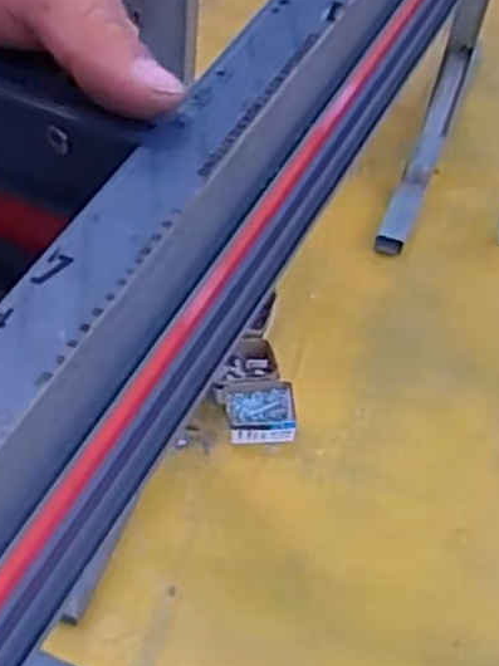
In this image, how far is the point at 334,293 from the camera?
1.705 meters

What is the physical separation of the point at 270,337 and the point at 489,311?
0.416 metres

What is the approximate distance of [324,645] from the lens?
127.0 cm

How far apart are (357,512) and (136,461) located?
1.156 meters

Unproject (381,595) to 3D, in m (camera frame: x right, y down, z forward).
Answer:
(0.199, 0.397, 1.330)

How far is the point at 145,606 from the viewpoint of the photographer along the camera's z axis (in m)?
1.291

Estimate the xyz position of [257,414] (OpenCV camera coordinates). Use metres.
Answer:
(0.012, 0.136, 1.479)

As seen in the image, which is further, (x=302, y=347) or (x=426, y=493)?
(x=302, y=347)

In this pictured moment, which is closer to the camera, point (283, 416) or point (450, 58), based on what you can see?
point (283, 416)

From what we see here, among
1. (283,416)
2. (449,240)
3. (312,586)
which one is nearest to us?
(312,586)

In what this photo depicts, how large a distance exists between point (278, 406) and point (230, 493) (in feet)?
0.556

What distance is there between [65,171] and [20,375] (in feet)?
0.370

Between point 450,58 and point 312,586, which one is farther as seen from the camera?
point 450,58

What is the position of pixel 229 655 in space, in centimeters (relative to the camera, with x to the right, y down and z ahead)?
(-2.8, 46.7, 125.3)

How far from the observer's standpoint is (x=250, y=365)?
1.561 meters

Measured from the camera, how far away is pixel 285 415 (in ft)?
4.861

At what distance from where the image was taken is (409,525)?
55.34 inches

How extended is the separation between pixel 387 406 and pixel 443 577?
32.2 cm

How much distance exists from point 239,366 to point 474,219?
0.645 m

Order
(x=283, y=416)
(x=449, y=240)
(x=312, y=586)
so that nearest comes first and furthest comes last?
(x=312, y=586), (x=283, y=416), (x=449, y=240)

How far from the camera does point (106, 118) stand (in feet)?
0.934

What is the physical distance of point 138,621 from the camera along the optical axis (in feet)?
4.184

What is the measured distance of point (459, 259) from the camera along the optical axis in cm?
180.9
